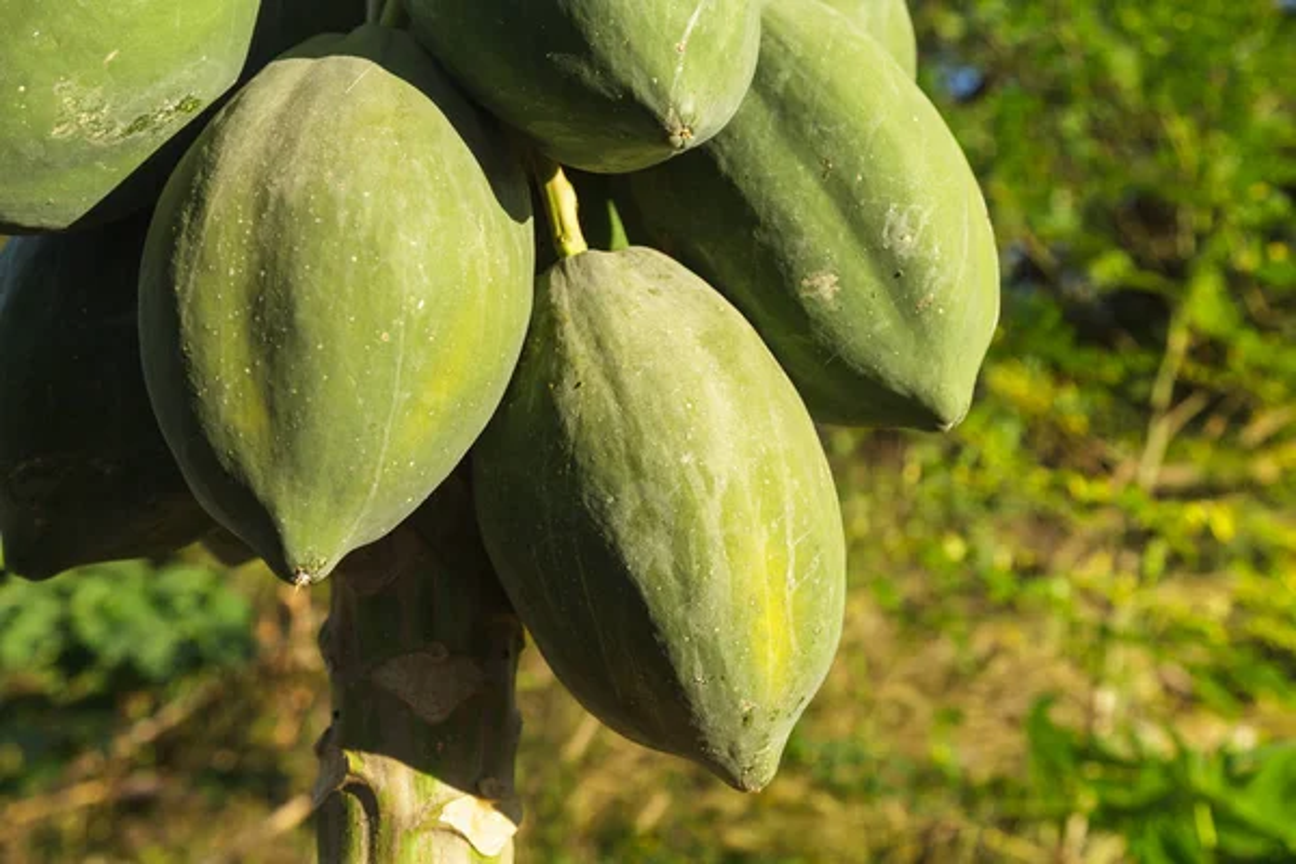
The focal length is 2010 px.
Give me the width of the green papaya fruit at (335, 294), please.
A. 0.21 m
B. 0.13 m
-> B
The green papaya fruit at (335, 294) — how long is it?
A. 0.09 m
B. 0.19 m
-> B
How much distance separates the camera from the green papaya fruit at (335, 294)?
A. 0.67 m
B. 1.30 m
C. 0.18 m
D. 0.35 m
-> A
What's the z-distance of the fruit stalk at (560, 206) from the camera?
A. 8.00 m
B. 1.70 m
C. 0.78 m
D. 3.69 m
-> C
